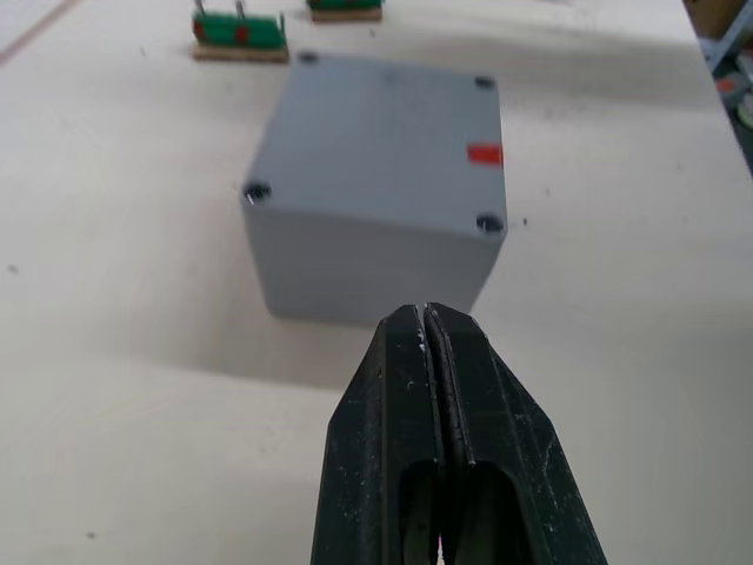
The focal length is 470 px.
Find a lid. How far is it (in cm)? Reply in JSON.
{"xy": [388, 140], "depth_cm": 13.4}
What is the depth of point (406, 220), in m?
0.116
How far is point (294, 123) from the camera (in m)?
0.135
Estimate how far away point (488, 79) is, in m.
0.160
